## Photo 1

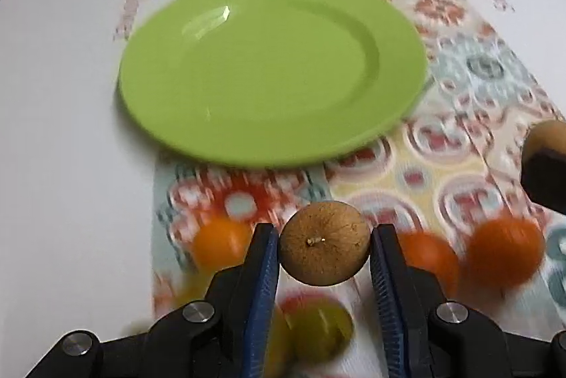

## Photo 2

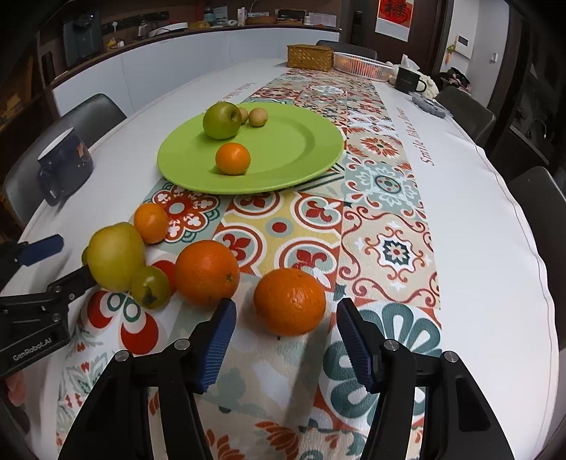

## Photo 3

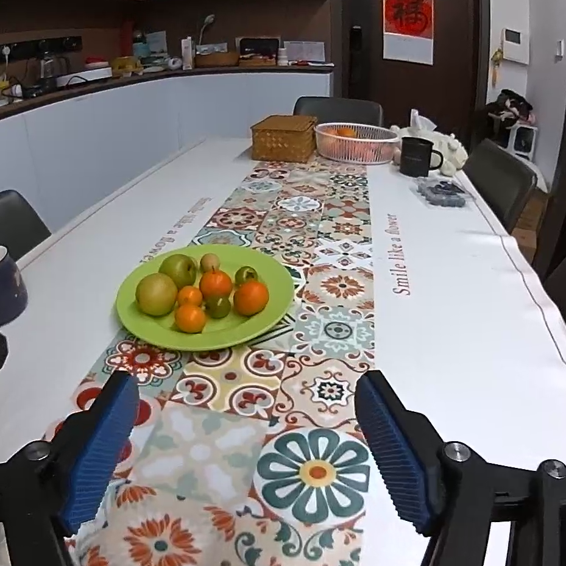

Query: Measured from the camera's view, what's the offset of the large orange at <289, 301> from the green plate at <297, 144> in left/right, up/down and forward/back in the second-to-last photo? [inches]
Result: left by 0.5 / down by 5.8 / back by 5.3
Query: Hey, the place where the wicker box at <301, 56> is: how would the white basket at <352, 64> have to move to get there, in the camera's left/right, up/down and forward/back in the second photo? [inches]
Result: left by 7.6 / up by 0.3 / back by 0.4
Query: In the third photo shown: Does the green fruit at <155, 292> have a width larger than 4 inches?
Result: Nope.
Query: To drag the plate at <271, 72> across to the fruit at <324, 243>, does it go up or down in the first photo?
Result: down
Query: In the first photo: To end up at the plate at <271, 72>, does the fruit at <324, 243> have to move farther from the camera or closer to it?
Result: farther
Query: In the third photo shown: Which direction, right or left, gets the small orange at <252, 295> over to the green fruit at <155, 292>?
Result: left
